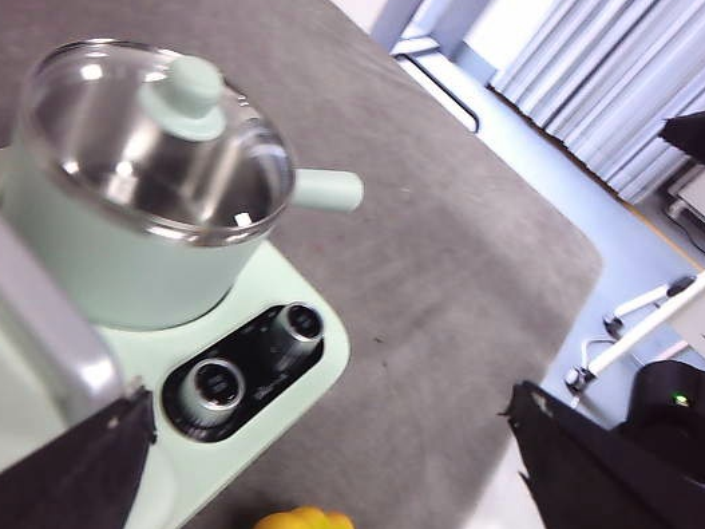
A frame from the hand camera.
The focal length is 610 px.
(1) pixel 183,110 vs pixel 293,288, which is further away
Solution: pixel 293,288
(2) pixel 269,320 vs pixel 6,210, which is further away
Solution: pixel 269,320
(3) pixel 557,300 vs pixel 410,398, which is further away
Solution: pixel 557,300
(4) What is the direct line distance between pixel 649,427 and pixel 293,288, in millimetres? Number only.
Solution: 292
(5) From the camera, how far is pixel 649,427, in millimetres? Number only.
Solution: 475
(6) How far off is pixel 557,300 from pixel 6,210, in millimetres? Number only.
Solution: 618
